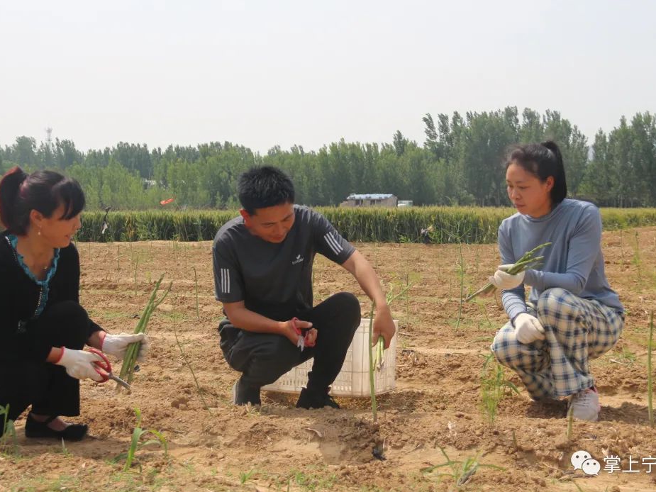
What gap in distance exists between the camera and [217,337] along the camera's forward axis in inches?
175

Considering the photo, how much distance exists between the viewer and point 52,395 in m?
2.53

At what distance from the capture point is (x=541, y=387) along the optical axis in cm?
281

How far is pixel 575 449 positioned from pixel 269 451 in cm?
98

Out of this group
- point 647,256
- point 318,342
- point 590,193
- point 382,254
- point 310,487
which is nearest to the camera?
point 310,487

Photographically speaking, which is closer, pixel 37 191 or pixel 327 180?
pixel 37 191

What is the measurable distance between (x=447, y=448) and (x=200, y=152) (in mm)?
57016

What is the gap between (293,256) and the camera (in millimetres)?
2839

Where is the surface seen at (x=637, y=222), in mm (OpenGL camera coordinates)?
(11067, 824, -24716)

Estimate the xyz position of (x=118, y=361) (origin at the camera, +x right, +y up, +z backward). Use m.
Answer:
(-1.18, -0.65, -3.87)

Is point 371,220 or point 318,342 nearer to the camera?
point 318,342

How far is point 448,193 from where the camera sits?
46036 millimetres

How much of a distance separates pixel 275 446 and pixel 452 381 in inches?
54.3

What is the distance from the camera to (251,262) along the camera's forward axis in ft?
9.15

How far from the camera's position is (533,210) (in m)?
2.78

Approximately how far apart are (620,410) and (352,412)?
1095 millimetres

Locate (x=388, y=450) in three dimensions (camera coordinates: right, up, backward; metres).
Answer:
(0.20, -0.68, -2.31)

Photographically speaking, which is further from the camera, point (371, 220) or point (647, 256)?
point (371, 220)

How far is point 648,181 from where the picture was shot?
40.4m

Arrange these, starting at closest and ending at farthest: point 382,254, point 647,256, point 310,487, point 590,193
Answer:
point 310,487
point 647,256
point 382,254
point 590,193

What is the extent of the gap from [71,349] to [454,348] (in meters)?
2.34

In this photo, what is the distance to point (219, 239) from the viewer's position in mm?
2779

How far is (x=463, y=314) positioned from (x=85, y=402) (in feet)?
9.96
